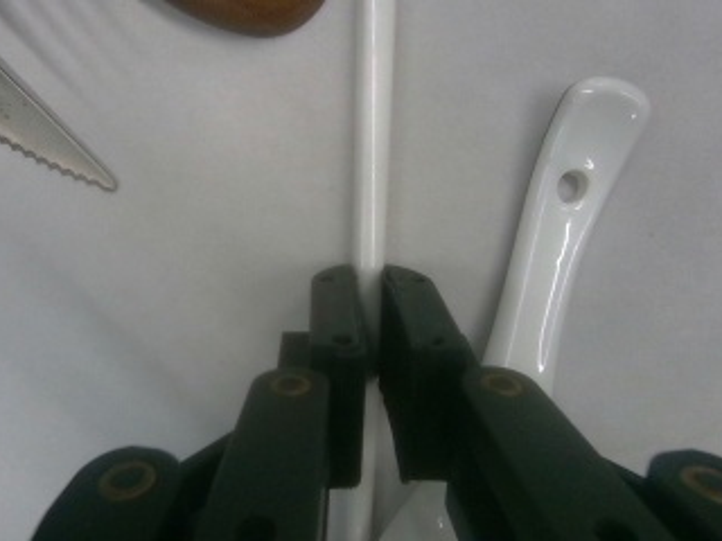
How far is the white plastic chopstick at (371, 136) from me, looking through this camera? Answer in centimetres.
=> Close to 10.3 centimetres.
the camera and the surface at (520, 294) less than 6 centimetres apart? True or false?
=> false
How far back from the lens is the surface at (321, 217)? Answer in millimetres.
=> The surface at (321, 217) sits about 106 millimetres away.
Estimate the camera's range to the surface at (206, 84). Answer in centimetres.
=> It's about 10.0 centimetres away.
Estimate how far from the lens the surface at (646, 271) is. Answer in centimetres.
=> The depth is 11.1 centimetres.
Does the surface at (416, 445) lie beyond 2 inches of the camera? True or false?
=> true
